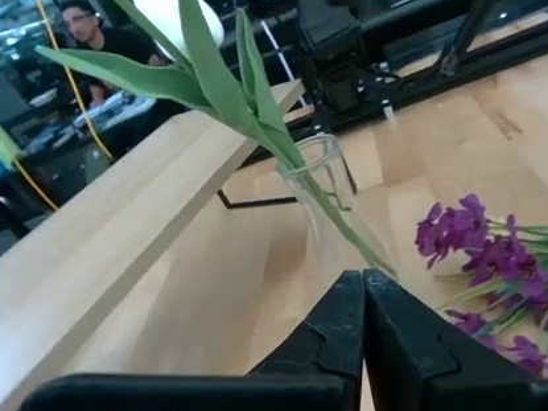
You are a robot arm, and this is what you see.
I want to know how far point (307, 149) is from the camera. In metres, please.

0.293 metres

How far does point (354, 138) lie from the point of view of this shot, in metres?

0.630 metres

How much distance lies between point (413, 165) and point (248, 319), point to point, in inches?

10.2 inches

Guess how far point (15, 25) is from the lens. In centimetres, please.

323.6 centimetres

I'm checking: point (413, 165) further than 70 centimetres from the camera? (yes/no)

no

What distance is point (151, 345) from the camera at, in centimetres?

44.2 centimetres

